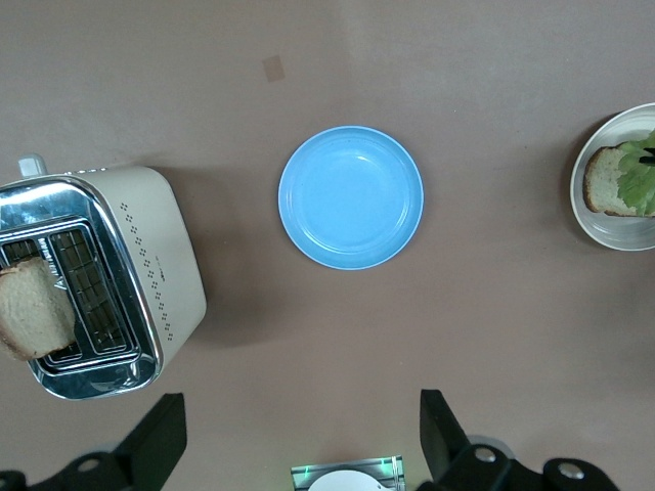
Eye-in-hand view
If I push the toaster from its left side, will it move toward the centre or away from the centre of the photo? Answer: toward the centre
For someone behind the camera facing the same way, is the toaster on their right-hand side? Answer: no
